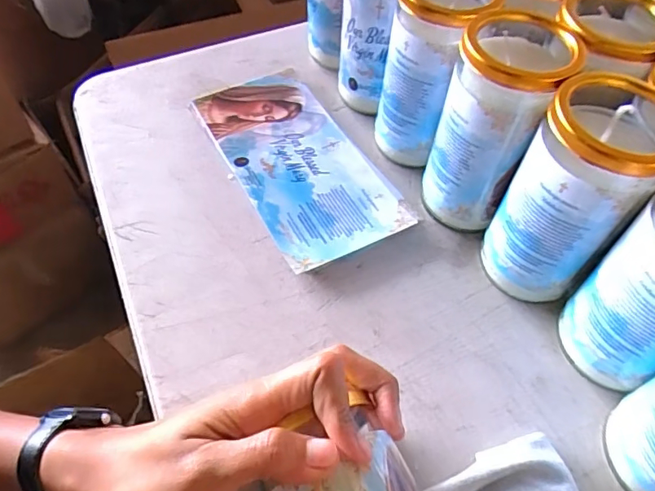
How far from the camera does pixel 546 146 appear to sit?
26.8cm

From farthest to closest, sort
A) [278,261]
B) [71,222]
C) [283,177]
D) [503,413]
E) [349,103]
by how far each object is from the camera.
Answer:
[71,222] → [349,103] → [283,177] → [278,261] → [503,413]

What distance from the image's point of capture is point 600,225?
274 millimetres

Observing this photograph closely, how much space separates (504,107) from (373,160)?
0.155 meters

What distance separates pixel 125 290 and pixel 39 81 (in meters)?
1.157

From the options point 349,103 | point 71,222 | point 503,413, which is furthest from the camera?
point 71,222

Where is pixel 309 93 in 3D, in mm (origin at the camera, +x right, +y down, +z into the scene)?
(-17, -142, 464)

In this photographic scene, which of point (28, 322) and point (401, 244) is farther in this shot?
point (28, 322)

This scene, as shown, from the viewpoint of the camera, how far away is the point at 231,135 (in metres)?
0.427

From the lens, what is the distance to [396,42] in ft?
1.135

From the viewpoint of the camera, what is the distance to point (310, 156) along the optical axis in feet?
1.365

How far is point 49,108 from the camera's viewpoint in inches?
42.65

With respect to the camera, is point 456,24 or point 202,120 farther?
point 202,120

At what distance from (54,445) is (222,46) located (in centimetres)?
40.6

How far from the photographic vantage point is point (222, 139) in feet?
1.394

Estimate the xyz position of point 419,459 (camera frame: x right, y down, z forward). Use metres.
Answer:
(0.052, 0.121, 0.290)

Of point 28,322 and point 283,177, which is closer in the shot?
point 283,177

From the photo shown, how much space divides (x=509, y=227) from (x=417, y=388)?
0.116 m

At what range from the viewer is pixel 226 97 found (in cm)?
45.3

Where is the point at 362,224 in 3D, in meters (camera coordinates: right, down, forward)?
(0.027, -0.016, 0.376)

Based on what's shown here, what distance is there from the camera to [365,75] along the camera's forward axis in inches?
16.38

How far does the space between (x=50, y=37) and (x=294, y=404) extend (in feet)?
4.041

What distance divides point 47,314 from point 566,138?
105.0 cm
